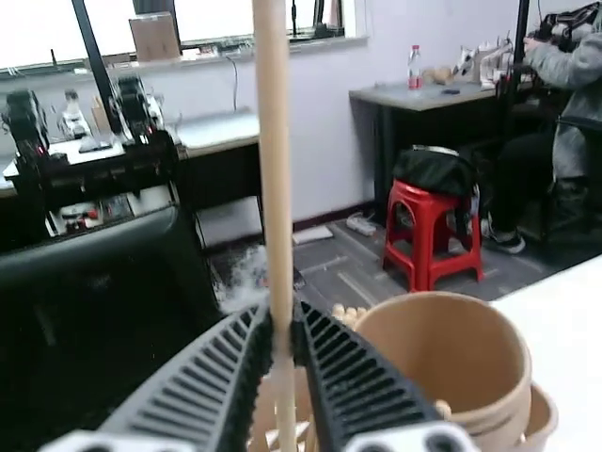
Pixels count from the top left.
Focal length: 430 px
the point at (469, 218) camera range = 157.8 cm.
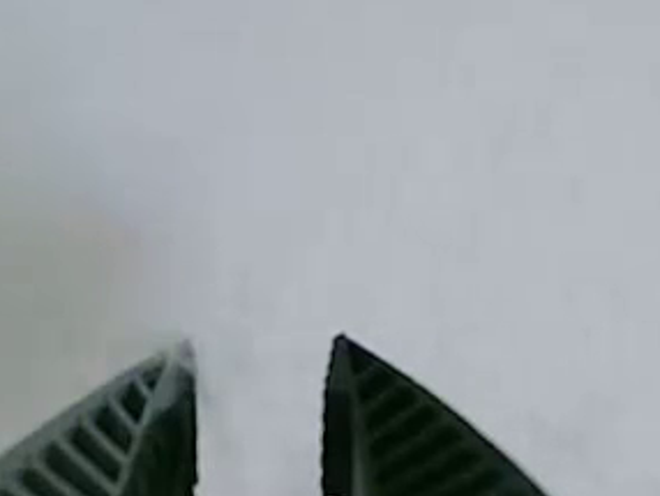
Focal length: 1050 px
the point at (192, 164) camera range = 20.8 cm.
